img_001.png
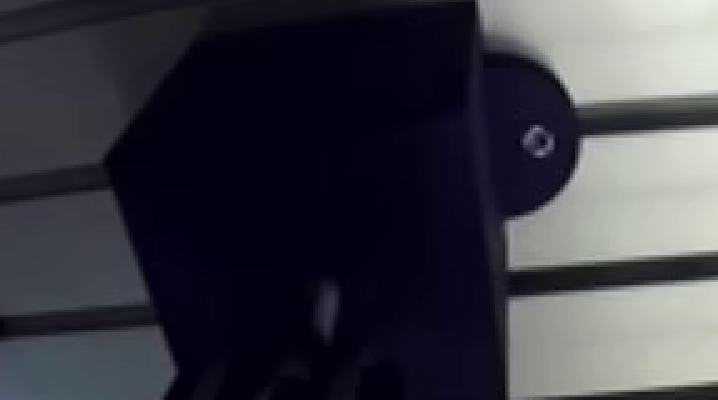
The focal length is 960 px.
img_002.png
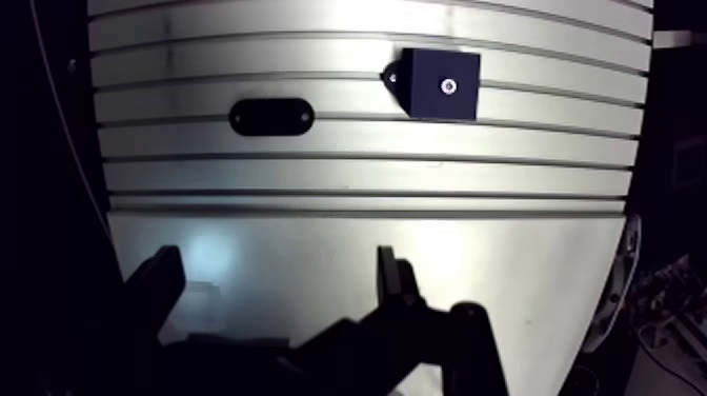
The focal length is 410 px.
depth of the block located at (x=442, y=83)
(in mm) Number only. 395
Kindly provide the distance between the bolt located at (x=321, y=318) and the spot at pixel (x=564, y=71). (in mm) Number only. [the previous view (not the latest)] 98
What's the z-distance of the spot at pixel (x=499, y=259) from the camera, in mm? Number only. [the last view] 558
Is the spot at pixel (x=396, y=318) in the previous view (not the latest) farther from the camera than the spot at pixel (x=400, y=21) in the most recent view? no
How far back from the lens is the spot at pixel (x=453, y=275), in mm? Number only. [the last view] 565
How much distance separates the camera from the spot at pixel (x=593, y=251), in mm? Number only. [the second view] 559
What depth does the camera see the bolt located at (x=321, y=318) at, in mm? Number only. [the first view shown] 189
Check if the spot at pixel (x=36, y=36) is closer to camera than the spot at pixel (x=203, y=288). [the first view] no
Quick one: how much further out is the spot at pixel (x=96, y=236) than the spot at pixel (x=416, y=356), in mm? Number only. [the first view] 84
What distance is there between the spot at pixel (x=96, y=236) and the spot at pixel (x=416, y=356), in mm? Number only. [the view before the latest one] 127
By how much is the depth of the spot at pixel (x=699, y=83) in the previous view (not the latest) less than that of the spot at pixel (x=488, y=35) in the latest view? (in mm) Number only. 204
